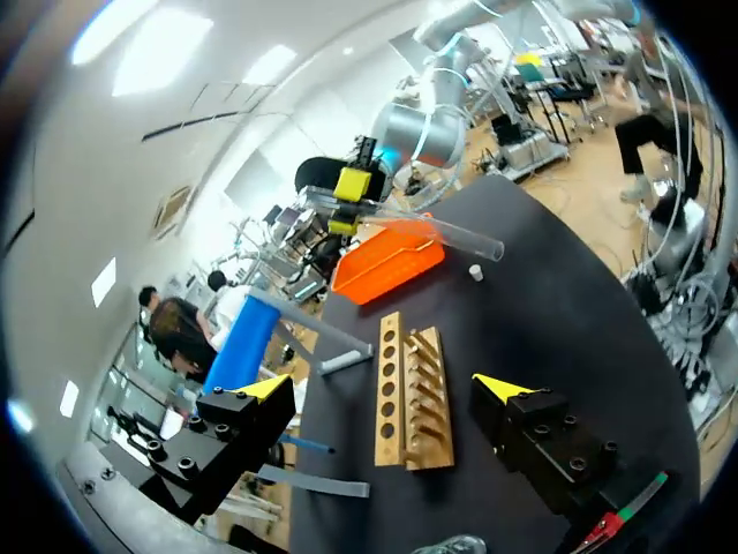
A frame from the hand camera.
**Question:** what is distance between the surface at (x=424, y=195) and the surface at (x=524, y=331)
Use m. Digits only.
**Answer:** 2.34

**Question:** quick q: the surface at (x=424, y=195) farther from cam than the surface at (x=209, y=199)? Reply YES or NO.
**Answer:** NO

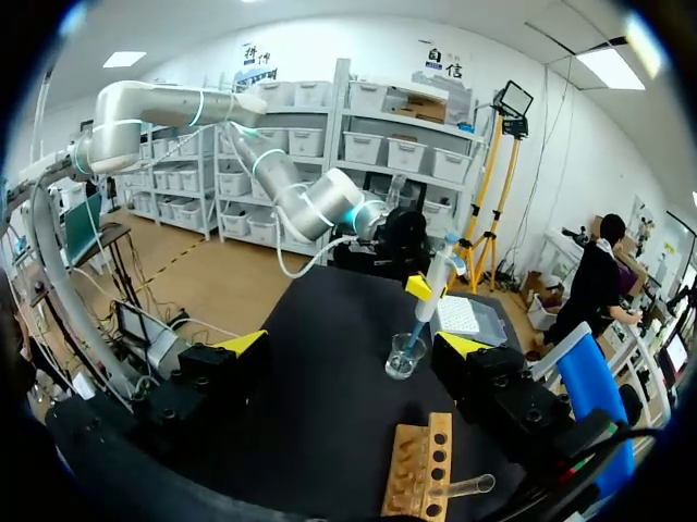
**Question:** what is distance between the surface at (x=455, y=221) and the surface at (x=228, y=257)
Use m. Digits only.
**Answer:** 2.21

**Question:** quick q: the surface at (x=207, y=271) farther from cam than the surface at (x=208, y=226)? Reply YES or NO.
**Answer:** NO

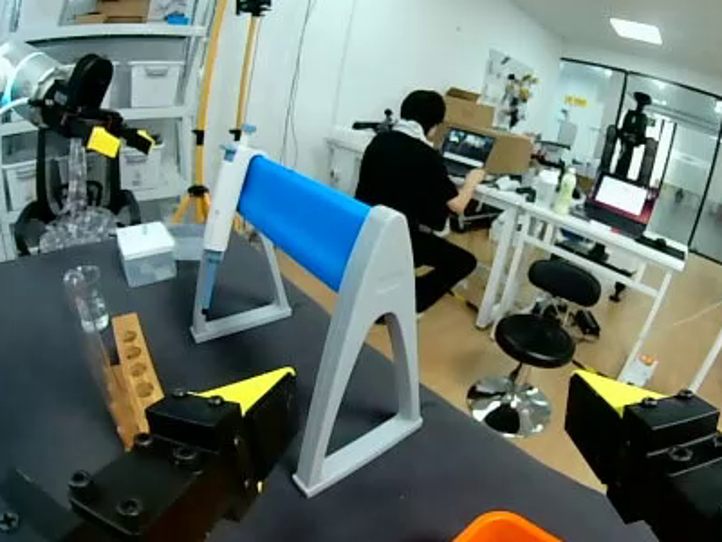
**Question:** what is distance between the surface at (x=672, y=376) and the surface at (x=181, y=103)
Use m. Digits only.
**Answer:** 3.22

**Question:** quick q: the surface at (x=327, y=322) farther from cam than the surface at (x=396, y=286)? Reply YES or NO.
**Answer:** YES

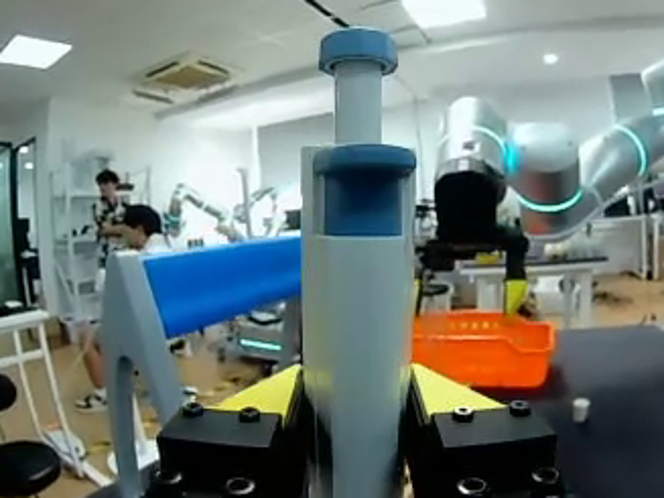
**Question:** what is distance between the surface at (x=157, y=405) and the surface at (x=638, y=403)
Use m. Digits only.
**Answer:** 0.58

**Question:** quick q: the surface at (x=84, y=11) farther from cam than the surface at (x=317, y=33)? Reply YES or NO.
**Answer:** NO

